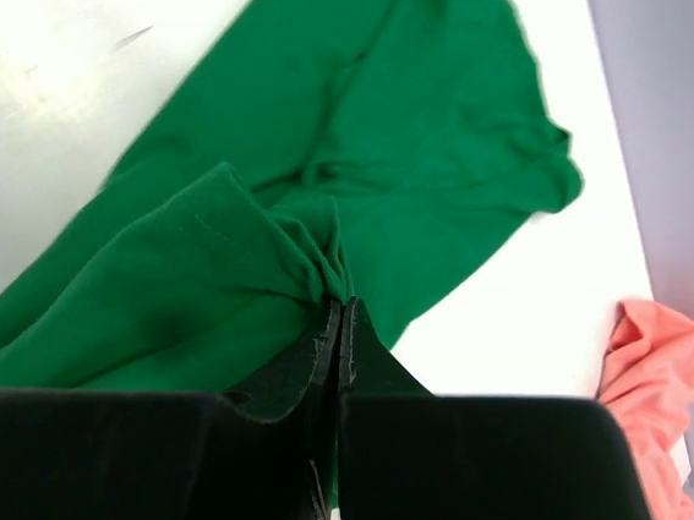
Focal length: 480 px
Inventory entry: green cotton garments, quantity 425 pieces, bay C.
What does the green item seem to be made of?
Soft fabric

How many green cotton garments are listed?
The entry lists 425 pieces.

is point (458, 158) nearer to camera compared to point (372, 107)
no

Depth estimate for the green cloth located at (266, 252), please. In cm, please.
Roughly 15.3 cm.

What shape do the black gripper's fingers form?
They narrow toward each other and meet at a pointed tip.

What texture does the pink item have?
It is crumpled, with soft folds and wrinkles.

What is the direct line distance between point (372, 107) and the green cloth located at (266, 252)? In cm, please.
I get 12.9 cm.

